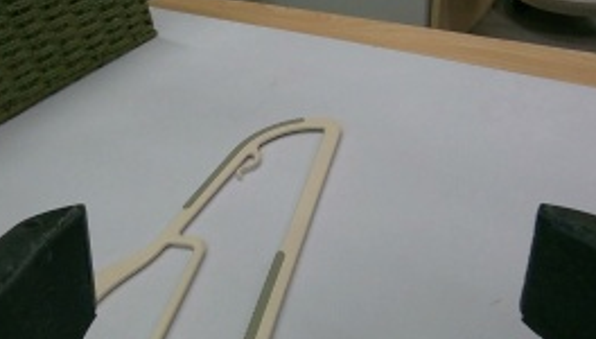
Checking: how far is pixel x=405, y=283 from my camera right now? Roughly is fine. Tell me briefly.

Roughly 25 centimeters from the viewpoint.

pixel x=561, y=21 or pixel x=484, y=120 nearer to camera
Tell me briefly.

Pixel x=484, y=120 is the nearer one.

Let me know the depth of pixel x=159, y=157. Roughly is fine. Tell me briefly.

Close to 37 centimeters.

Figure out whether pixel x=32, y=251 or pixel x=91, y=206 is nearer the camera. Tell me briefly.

Pixel x=32, y=251 is closer.

